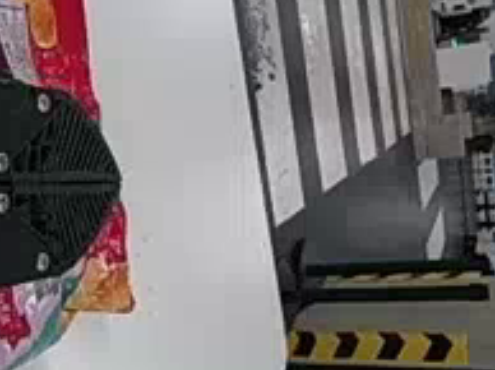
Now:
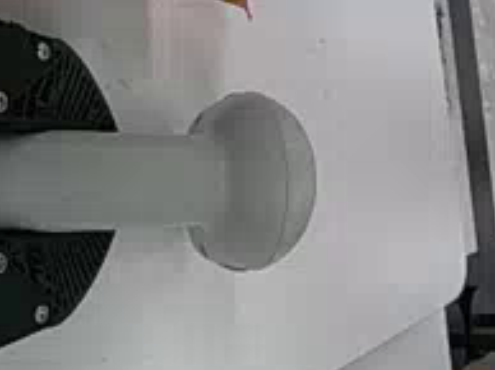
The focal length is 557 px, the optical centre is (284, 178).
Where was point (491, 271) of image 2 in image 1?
[316, 223]
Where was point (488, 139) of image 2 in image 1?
[311, 97]
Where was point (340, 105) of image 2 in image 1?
[162, 286]
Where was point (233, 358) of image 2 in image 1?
out of view
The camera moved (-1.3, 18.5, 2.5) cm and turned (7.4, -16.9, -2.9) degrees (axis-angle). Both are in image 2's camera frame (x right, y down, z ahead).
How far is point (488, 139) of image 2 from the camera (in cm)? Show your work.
In image 1: (311, 97)
Lens distortion: small
Without the rotation = (311, 97) rotated by (-7.4, 16.9, 2.9) degrees = (485, 173)
Disparity in y = 173 − 139 = 34 px
Pixels from centre = 173 − 178 = -5 px
Depth = (focal length × move down − pixels from centre × move ahead) ÷ disparity = (557 × 18.5 − (-5) × 2.5) ÷ 34 = (10304.5 − (-12.5)) ÷ 34 = 10317 ÷ 34 = 303.4 cm
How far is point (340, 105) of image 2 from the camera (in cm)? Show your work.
In image 1: (162, 286)
Lens distortion: small
Without the rotation = (162, 286) rotated by (-7.4, 16.9, 2.9) degrees = (320, 358)
Disparity in y = 358 − 105 = 253 px
Pixels from centre = 358 − 178 = 180 px
Depth = (focal length × move down − pixels from centre × move ahead) ÷ disparity = (557 × 18.5 − 180 × 2.5) ÷ 253 = (10304.5 − 450) ÷ 253 = 9854.5 ÷ 253 = 39.0 cm
